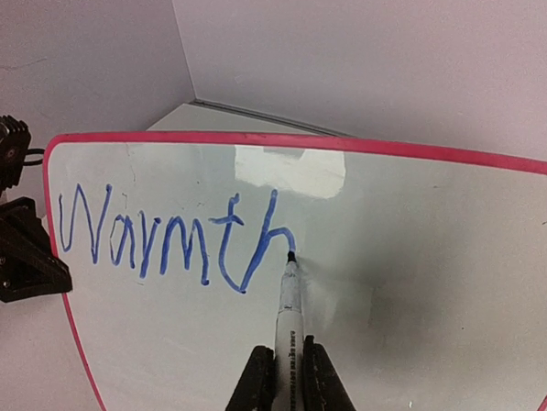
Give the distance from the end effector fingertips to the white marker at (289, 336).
8mm
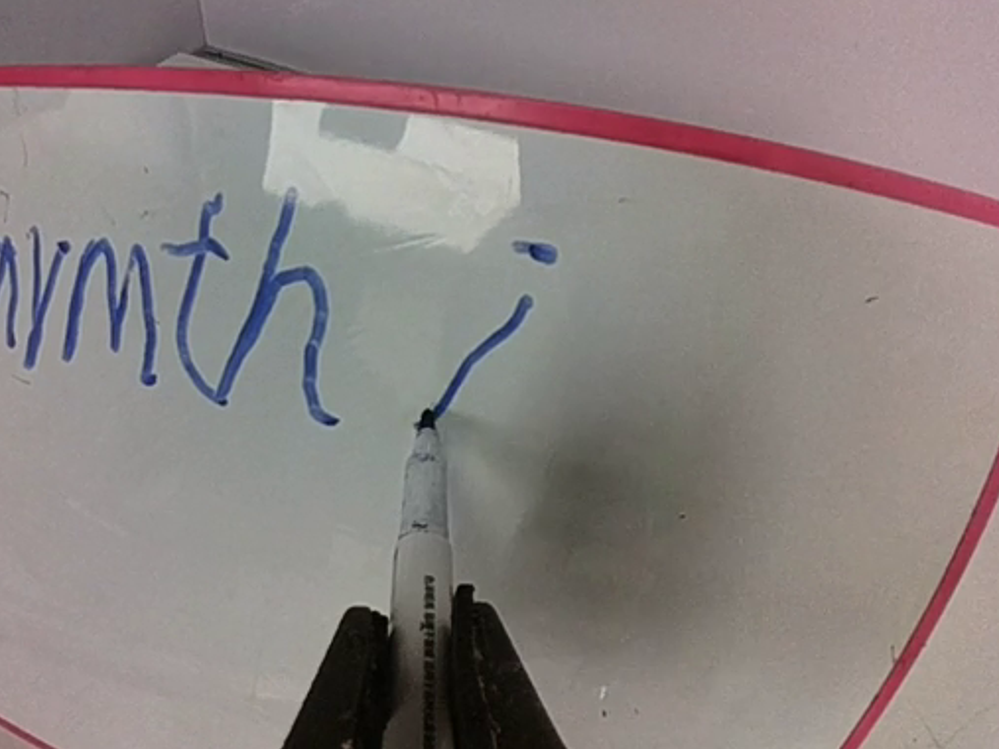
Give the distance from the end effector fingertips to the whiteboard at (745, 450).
79mm
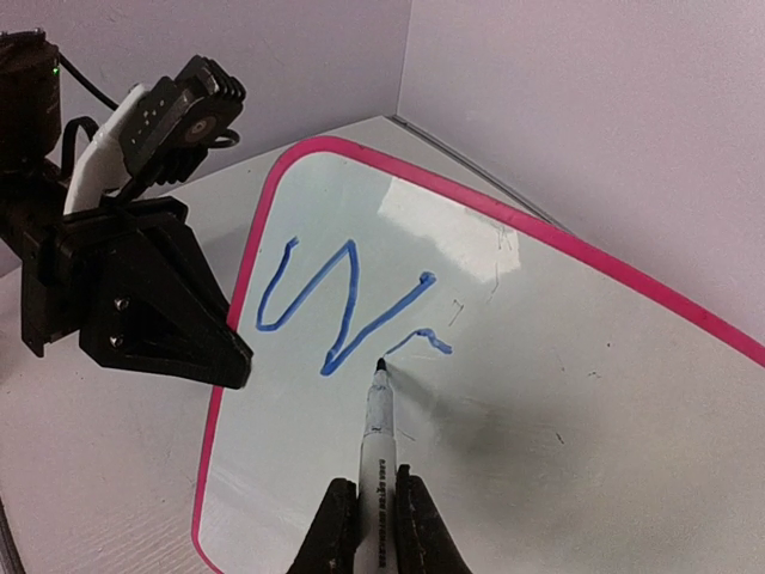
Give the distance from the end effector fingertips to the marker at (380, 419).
25mm
